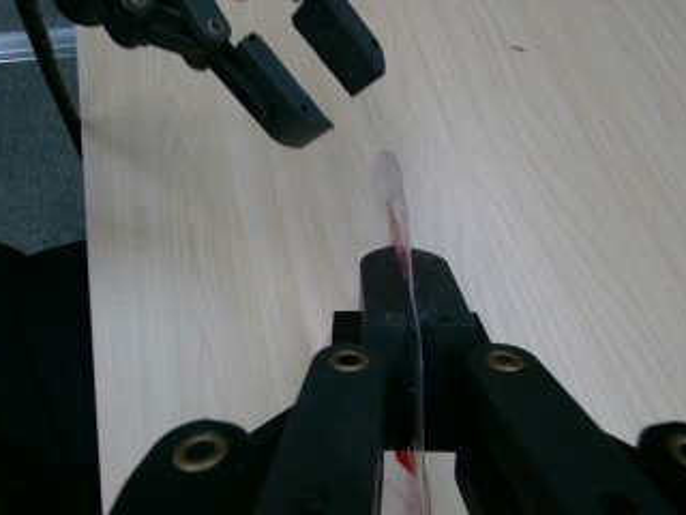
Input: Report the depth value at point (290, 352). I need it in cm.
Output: About 30.2 centimetres from the camera.
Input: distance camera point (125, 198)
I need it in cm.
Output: 33.7 centimetres.
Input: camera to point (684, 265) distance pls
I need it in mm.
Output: It's about 344 millimetres away.
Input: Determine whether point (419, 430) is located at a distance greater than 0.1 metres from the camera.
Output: No
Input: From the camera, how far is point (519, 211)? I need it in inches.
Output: 13.9 inches or so.
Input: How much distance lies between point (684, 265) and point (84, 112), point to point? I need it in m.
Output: Straight line: 0.475 metres.
